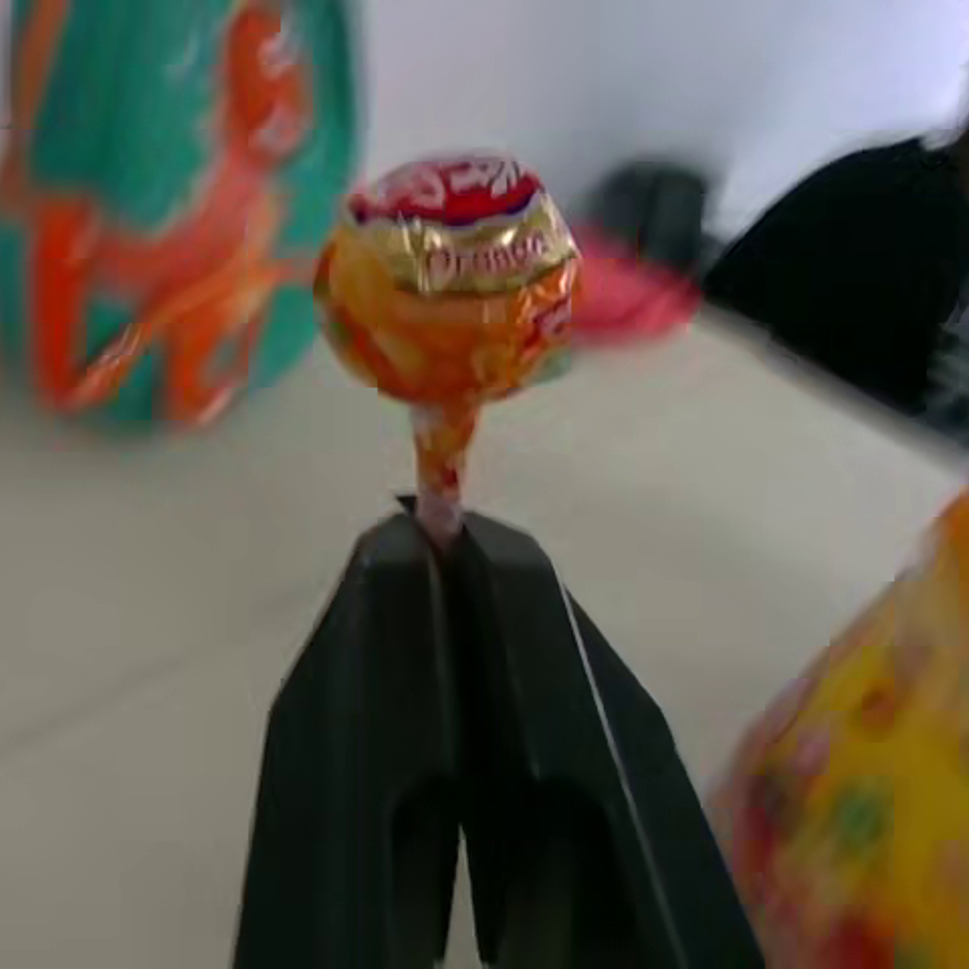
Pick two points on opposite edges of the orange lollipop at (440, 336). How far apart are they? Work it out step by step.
Real size ≈ 2.9 cm
Edge pixels: (360, 379), (583, 261)
Size in pixels = √((583 − 360)² + (379 − 261)²) = 252 px
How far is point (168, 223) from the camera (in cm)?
37.6
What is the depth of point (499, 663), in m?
0.066
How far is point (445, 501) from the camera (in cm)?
9.4
